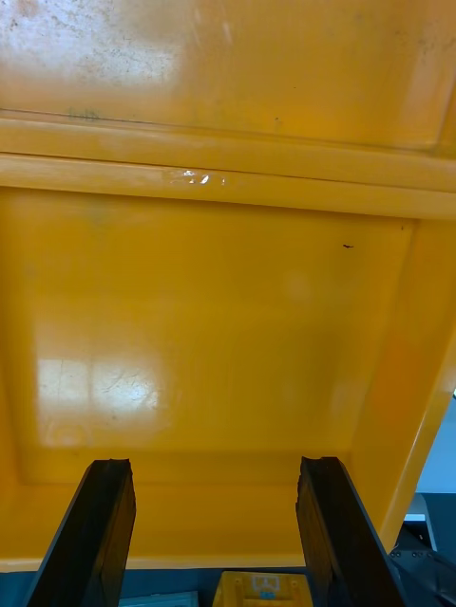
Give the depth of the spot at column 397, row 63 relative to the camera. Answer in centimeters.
about 22 centimeters

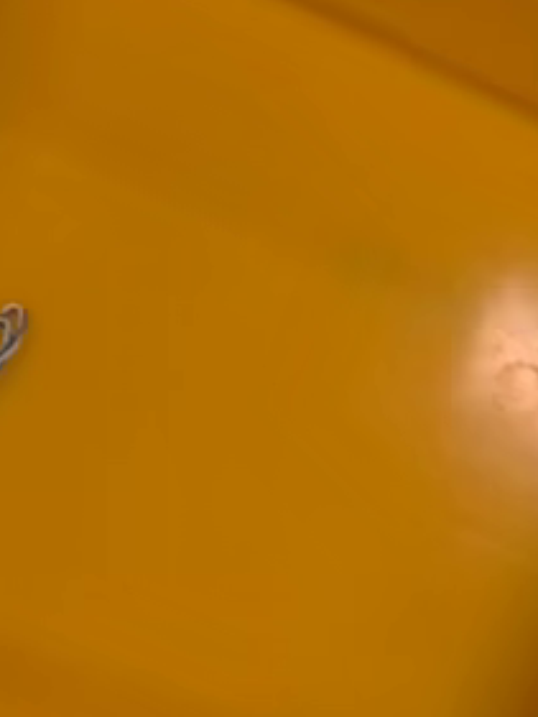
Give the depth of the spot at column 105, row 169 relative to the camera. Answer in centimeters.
about 31 centimeters

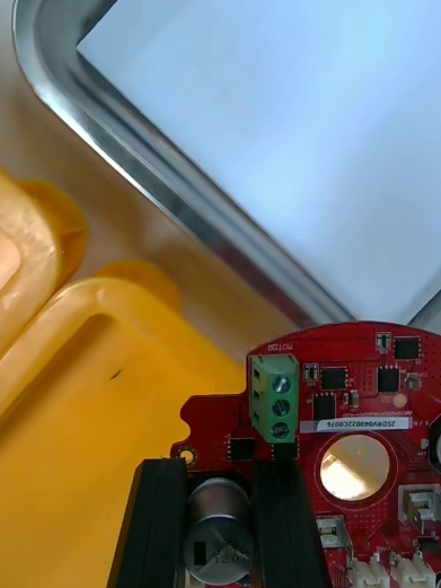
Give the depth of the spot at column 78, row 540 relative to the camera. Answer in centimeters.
about 27 centimeters

